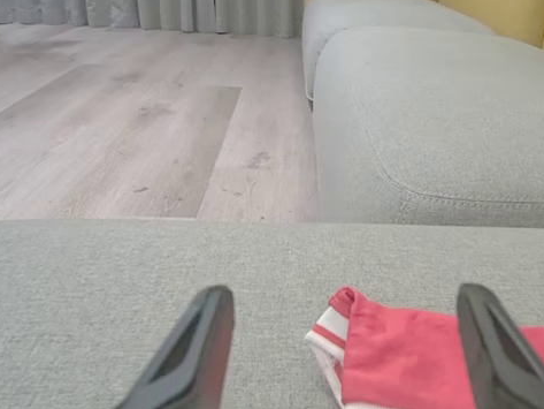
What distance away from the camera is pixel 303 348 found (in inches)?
9.81

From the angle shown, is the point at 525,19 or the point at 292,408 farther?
the point at 525,19

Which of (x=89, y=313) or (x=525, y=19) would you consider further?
(x=525, y=19)

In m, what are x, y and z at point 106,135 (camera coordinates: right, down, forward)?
(-0.484, -0.200, 1.762)

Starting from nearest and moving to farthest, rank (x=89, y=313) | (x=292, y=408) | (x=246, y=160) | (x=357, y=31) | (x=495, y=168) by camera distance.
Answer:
(x=292, y=408), (x=89, y=313), (x=495, y=168), (x=357, y=31), (x=246, y=160)

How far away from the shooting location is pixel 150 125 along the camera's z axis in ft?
6.110

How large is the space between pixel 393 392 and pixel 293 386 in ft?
0.169

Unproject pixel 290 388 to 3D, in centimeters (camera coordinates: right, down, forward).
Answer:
(0.7, 7.6, 22.5)

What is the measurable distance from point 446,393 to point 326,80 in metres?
1.125

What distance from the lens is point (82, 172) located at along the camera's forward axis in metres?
1.481

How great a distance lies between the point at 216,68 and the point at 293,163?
127.1 cm

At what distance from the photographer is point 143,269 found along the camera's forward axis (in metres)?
0.329

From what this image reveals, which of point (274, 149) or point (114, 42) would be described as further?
point (114, 42)

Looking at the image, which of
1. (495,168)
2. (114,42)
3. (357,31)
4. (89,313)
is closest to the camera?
(89,313)

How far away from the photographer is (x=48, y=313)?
11.39 inches

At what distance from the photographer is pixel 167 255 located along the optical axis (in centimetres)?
34.6

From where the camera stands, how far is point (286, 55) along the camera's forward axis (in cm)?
306.0

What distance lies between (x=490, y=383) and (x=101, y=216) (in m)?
1.246

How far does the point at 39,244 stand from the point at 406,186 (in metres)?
0.348

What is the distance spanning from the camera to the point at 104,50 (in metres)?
2.999

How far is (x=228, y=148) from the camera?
1.677 m

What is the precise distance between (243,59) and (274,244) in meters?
2.639

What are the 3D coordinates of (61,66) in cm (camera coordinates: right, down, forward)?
(-89.5, -58.7, 260.3)
